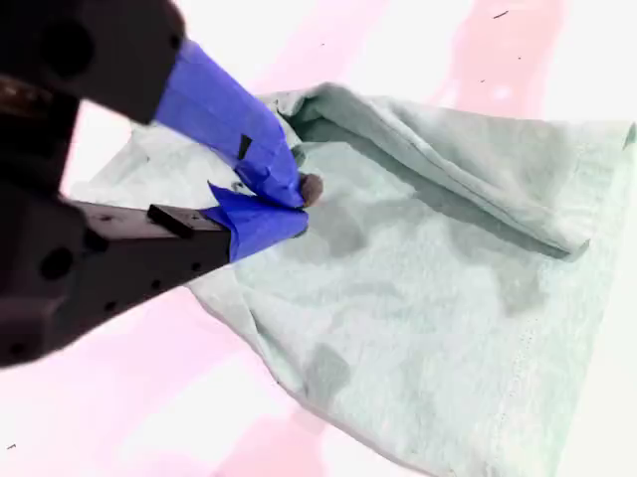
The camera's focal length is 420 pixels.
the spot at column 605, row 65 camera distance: 20 centimeters
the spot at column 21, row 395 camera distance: 20 centimeters
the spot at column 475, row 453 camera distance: 13 centimeters
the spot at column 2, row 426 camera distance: 19 centimeters
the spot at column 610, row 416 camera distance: 13 centimeters
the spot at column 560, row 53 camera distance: 21 centimeters
